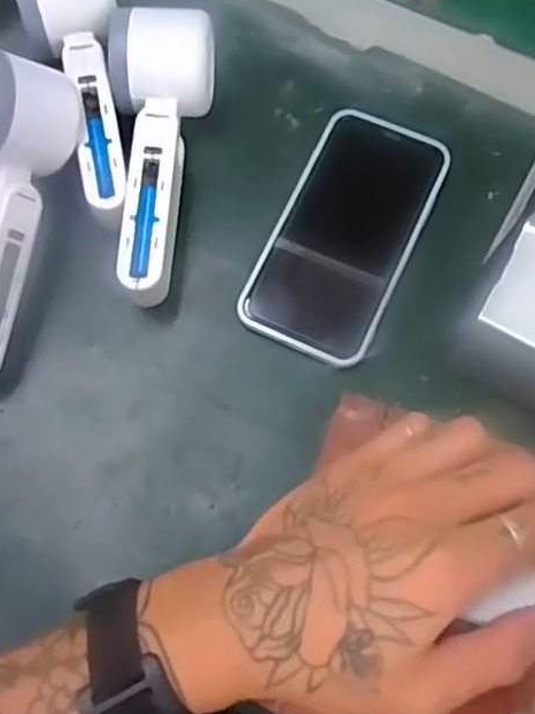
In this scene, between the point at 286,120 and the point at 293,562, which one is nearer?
the point at 293,562

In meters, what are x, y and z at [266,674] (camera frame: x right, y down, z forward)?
(0.000, 0.119, 0.285)

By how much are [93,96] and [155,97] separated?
1.34 inches

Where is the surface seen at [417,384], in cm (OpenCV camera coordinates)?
(8.1, 1.5, 40.2)

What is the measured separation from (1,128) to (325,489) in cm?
23.2

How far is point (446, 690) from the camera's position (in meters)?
0.282

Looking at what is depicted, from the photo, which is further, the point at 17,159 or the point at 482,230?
the point at 482,230

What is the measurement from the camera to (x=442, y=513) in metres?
0.294

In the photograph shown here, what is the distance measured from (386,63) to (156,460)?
0.270 m

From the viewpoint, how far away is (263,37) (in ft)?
1.468

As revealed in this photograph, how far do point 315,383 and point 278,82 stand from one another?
0.190 metres

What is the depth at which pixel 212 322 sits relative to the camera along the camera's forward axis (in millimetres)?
404

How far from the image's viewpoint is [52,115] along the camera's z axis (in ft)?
1.207

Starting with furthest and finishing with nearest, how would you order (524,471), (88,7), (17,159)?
(88,7)
(17,159)
(524,471)

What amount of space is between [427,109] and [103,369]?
9.52 inches

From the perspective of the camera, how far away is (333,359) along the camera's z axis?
1.301ft

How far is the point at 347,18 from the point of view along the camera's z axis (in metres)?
0.444

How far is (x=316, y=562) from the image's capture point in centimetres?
28.8

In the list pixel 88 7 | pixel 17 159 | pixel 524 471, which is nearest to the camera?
pixel 524 471

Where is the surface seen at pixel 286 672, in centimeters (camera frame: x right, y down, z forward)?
(0.7, 11.7, 28.4)

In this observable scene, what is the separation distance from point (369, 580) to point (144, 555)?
14.0cm

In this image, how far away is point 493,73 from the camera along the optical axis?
439 mm
